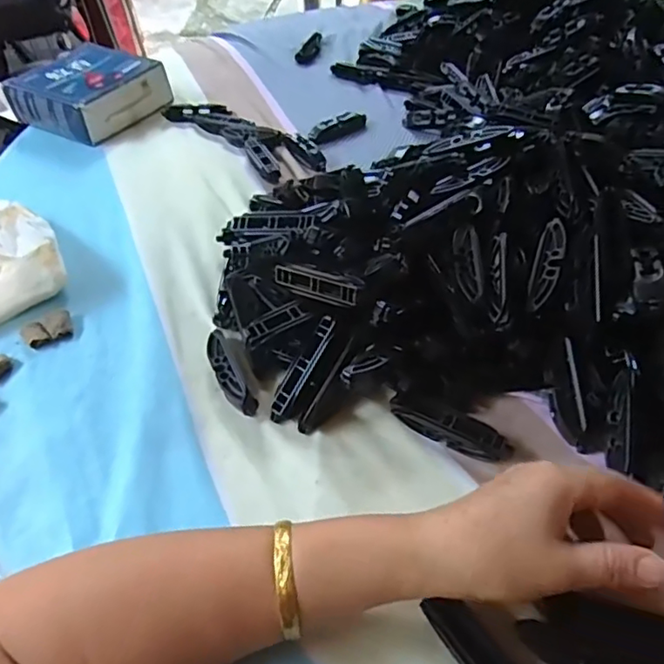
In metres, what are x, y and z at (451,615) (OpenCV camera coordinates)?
(0.061, 0.145, 0.299)

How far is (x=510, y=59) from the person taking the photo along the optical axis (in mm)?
735

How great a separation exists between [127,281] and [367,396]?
24.5 centimetres

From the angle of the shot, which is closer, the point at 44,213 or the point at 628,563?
the point at 628,563

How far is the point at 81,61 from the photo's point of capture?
766 mm

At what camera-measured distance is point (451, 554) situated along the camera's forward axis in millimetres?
265

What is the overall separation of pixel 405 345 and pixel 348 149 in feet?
1.167

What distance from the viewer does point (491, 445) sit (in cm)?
36.3

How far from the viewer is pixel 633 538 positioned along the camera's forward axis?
1.016 ft

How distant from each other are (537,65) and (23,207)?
1.958 feet

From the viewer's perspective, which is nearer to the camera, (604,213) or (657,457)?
(657,457)

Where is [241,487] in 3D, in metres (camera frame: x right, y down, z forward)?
(-0.057, 0.098, 0.369)

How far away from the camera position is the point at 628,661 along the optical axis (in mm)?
278

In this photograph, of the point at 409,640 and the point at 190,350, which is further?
the point at 190,350

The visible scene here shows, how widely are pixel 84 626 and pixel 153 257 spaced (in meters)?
0.347

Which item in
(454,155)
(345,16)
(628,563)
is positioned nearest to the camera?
(628,563)

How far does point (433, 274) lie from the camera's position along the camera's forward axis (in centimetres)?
40.5

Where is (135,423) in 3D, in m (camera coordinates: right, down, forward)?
(-0.136, 0.064, 0.406)

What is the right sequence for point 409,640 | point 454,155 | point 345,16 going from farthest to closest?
point 345,16, point 454,155, point 409,640

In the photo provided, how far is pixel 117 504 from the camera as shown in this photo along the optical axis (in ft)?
1.194

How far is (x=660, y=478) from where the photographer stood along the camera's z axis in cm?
35.8

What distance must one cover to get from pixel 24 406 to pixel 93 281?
133 millimetres

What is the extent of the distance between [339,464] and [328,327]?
0.091 m
